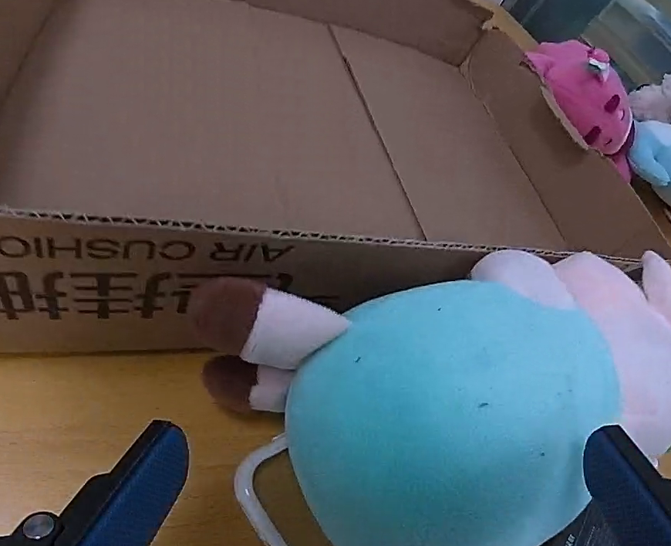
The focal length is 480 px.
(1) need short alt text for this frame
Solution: A gripper reaches toward a plush toy in a turquoise outfit lying beside an open cardboard box.
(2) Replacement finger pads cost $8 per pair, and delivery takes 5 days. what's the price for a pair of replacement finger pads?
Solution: A pair costs $8.
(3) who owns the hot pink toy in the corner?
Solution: Can't tell who owns it from the photo.
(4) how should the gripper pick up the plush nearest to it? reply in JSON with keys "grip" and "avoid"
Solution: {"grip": "close gently around the soft body", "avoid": "pulling on the legs or snagging the box edge"}
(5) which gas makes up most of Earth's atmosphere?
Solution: Nitrogen
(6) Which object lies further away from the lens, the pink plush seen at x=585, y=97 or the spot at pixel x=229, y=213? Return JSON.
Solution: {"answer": "pink plush seen at x=585, y=97"}
